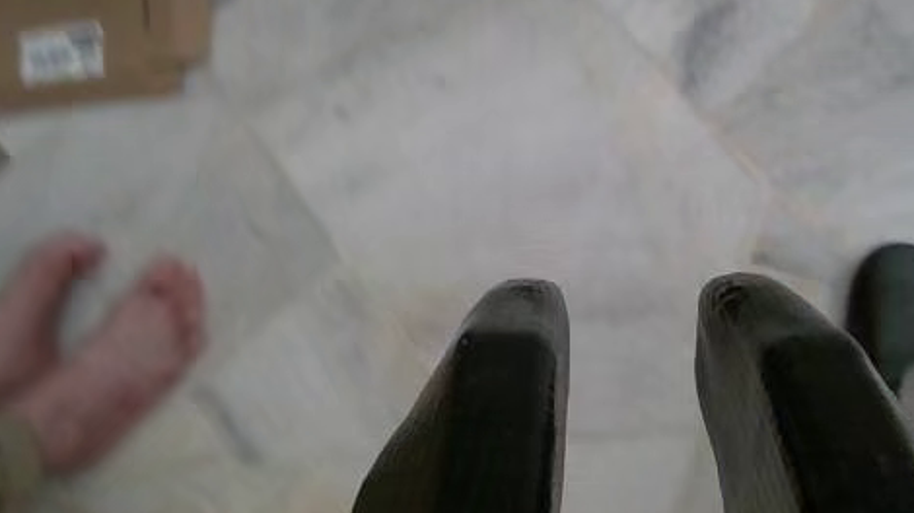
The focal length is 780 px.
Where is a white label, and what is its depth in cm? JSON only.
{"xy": [84, 30], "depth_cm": 81.3}
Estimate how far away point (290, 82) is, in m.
0.756
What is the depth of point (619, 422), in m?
0.651
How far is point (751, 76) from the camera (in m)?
0.645
